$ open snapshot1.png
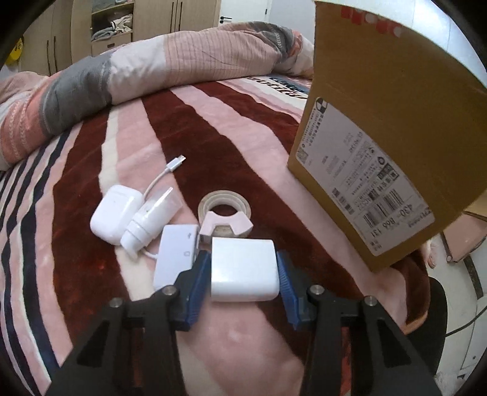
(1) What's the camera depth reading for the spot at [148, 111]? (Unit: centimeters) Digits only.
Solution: 27.6
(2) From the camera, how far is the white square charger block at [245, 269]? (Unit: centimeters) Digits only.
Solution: 11.0
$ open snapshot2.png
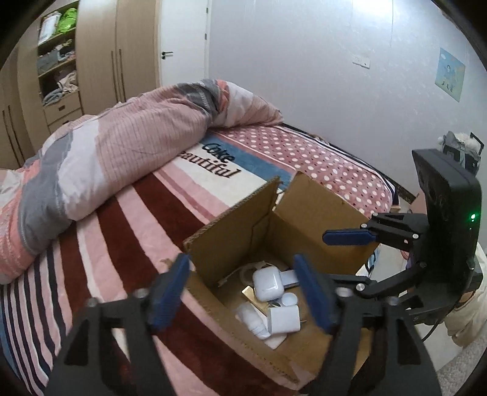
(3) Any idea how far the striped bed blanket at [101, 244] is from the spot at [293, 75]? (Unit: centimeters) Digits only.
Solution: 207.1
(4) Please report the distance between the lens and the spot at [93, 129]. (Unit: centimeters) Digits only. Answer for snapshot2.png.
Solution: 52.7
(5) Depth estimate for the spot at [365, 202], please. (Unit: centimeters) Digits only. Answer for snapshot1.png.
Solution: 12.5
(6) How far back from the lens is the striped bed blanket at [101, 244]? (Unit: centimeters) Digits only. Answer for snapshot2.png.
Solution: 32.9
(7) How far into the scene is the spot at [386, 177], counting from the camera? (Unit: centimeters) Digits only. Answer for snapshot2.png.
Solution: 140.0
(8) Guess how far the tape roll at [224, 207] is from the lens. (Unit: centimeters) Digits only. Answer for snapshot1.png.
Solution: 15.6
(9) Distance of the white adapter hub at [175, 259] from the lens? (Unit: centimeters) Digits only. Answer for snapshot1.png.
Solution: 11.7
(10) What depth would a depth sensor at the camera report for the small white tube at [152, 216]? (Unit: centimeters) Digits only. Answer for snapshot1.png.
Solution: 12.8
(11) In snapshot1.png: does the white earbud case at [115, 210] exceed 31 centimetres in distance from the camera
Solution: No
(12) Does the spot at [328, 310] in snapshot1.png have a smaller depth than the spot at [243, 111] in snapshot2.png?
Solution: Yes
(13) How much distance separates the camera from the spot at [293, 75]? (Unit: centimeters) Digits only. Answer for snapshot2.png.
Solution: 153.9
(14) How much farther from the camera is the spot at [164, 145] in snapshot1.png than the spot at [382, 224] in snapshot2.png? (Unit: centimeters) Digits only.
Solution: 4.0
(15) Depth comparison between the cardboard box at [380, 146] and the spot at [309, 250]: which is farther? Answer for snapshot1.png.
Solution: spot at [309, 250]
